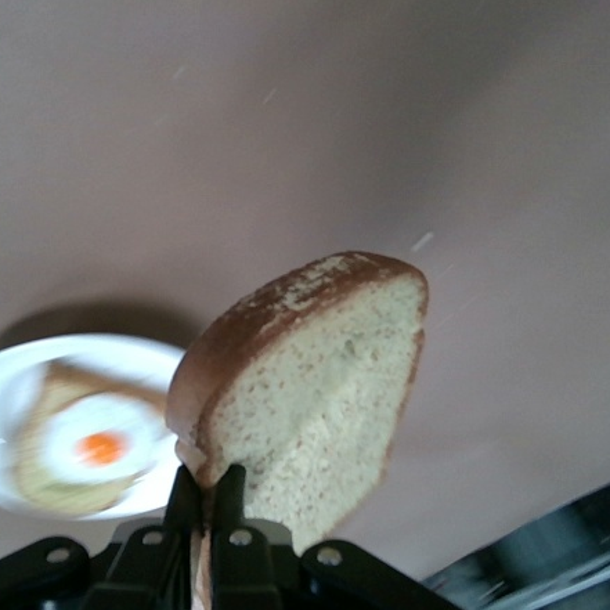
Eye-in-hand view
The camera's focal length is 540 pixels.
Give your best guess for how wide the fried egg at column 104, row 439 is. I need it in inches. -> The breadth of the fried egg at column 104, row 439 is about 3.4 inches.
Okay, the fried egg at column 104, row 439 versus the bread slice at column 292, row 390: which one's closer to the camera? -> Of the fried egg at column 104, row 439 and the bread slice at column 292, row 390, the lower depth value goes to the bread slice.
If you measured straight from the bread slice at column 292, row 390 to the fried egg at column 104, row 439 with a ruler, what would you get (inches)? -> The segment joining the bread slice at column 292, row 390 and the fried egg at column 104, row 439 has a length of 11.1 inches.
